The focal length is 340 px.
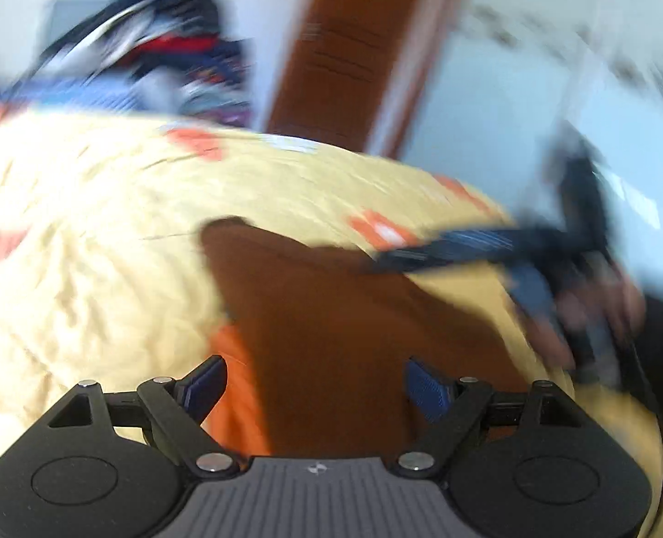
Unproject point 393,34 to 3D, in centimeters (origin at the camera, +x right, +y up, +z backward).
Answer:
(50.3, 184.3, -222.5)

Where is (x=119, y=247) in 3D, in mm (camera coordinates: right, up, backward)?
(-177, 20, -250)

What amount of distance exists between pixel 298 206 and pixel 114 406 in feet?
1.202

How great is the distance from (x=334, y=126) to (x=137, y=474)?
278.2cm

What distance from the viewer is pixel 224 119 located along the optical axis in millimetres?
1912

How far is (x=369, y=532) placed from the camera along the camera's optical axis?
41 millimetres

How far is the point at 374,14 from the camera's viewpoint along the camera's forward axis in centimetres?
206.3

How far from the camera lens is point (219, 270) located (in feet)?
0.838

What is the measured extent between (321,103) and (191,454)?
2.689 m

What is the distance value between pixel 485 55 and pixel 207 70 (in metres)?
1.444

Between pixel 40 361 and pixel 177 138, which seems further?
pixel 177 138

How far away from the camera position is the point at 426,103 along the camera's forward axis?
145.5 cm

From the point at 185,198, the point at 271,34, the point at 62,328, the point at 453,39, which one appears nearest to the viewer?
the point at 62,328

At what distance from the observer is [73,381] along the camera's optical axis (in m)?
0.148

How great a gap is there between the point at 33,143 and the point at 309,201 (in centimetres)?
42.5

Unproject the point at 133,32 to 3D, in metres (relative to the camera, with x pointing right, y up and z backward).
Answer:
(-0.962, 1.192, -1.199)

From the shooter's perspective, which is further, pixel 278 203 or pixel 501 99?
pixel 501 99

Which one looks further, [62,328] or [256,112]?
[256,112]

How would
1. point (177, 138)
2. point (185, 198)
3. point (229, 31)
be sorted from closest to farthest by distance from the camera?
point (185, 198), point (177, 138), point (229, 31)

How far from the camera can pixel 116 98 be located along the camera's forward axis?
662 mm

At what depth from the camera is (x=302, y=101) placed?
233.5cm

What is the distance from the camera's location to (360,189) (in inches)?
21.55

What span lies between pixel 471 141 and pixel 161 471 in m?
1.425
